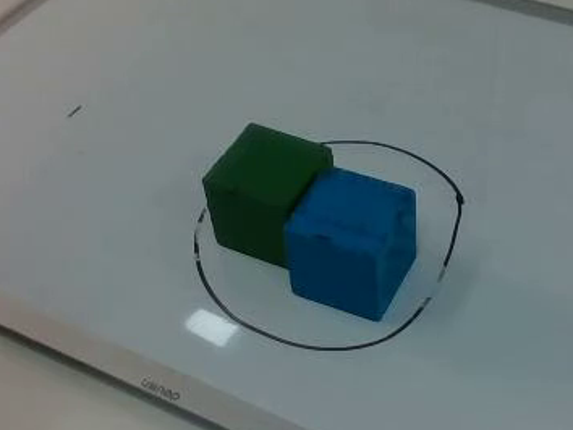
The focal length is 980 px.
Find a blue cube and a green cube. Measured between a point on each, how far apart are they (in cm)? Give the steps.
Blue cube: pixel (352, 248), depth ≈ 45.8 cm
Green cube: pixel (266, 172), depth ≈ 49.6 cm
Difference in the image plane ≈ 5.9 cm
Depth difference = 49.6 − 45.8 = 3.8 cm
Total distance = √(difference in the image plane² + depth difference²) = √(5.9² + 3.8²) = 7.0 cm
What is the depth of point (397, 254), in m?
0.481
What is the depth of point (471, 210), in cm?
54.2
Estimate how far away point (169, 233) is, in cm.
54.2
